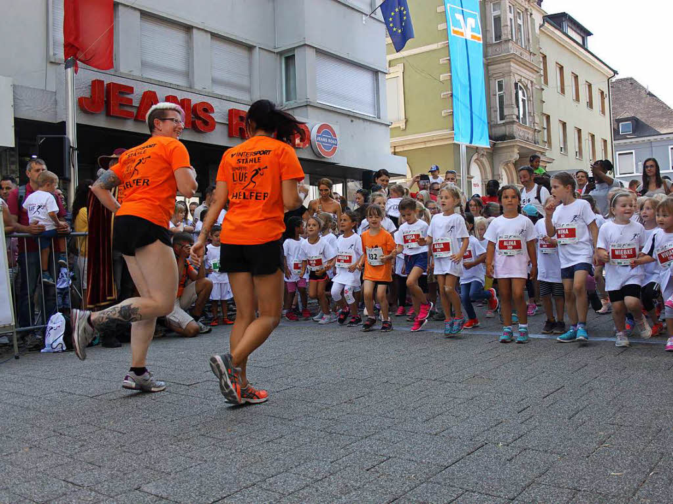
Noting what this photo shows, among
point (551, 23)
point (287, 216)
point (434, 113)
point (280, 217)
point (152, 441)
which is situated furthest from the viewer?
point (551, 23)

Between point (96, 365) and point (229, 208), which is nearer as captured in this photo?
point (229, 208)

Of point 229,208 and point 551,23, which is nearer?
point 229,208

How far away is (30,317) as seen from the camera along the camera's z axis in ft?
26.3

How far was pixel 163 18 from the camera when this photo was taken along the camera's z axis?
55.1 ft

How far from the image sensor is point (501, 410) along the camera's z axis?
4188 millimetres

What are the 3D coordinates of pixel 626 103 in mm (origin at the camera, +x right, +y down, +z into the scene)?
(27677, -14200, 62938)

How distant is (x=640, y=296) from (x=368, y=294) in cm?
323

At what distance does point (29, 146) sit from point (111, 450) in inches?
510

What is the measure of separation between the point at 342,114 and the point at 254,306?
57.9 ft

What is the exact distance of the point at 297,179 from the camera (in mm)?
4492

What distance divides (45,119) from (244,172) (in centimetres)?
1075

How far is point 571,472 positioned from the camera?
3029 millimetres

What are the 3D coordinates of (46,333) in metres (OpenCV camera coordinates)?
(-3.41, 0.96, 7.73)

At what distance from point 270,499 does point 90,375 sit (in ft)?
12.0

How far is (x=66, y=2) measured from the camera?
12.0 metres

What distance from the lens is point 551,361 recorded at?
5.93 metres

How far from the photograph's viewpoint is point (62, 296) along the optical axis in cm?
827

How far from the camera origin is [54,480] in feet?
10.2

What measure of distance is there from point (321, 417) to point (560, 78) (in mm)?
43240

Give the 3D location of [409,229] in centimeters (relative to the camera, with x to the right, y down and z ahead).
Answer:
(103, -32, 925)

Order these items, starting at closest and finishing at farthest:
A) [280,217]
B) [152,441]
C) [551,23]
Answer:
[152,441] < [280,217] < [551,23]

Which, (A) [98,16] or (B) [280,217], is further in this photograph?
(A) [98,16]
